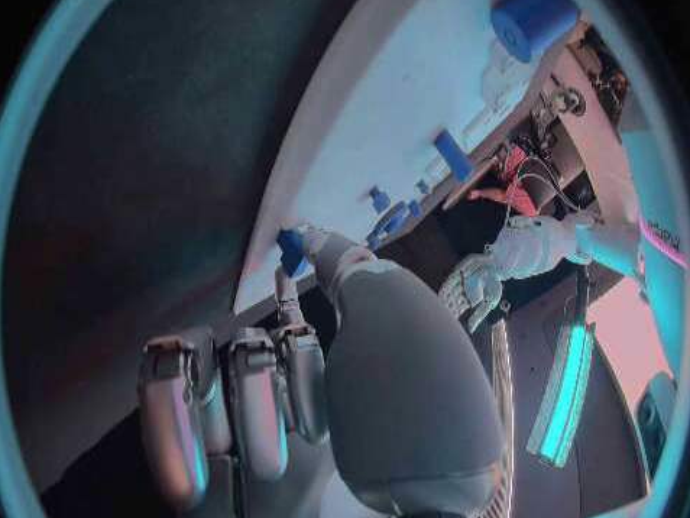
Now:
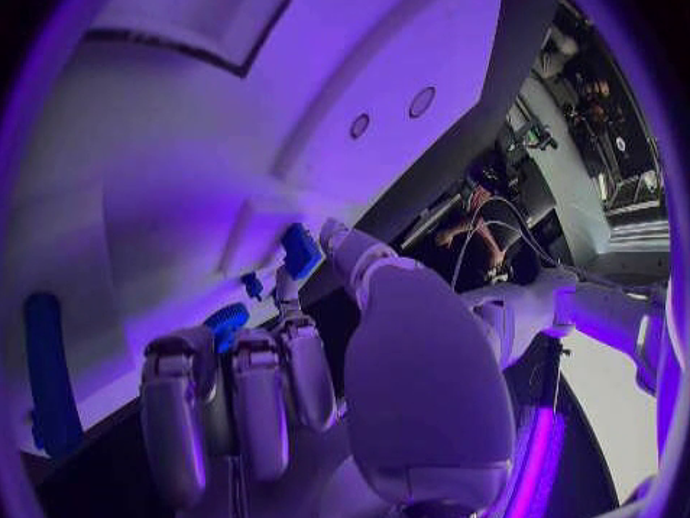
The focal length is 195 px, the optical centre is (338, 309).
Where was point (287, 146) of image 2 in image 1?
[468, 125]
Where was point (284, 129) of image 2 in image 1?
[471, 119]
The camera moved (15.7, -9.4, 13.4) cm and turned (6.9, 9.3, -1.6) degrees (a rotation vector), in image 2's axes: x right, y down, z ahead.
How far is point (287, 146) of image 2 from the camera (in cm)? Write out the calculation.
Match in image 1: (468, 125)
Lens distortion: too large to triangulate
Depth by eye ≈ 7.6 cm
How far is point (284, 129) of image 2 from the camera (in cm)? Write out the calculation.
Match in image 1: (471, 119)
Lens distortion: too large to triangulate
Depth by eye ≈ 6.8 cm
